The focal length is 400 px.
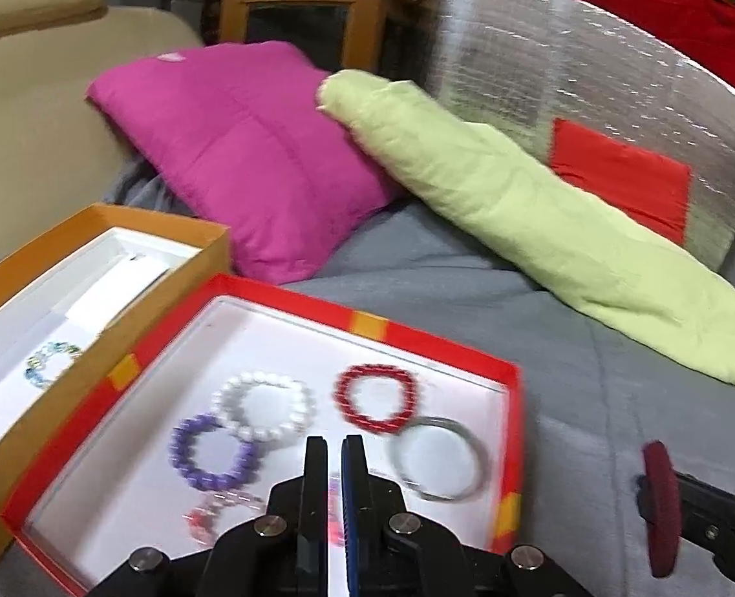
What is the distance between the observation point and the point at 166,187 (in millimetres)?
441

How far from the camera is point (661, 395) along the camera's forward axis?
1.163 ft

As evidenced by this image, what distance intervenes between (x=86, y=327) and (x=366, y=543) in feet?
1.058

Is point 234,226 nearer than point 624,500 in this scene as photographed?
No

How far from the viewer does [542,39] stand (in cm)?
77.4

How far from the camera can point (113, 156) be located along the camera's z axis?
0.425 meters

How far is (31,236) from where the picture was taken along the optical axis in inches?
12.57

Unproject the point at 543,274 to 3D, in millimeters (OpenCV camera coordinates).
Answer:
(217, -34, 457)

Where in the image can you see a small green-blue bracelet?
[52,362]

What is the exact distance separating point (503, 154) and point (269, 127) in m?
0.281

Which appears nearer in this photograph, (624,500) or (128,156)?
(624,500)

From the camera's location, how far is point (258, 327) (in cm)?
31.8

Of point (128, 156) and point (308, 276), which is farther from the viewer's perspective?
point (128, 156)

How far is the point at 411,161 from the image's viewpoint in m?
0.438

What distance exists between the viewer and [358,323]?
1.026ft

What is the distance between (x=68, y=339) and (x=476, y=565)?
341 millimetres

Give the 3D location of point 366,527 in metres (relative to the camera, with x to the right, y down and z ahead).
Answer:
(0.001, 0.048, 0.073)

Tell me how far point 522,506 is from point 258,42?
1.048 metres
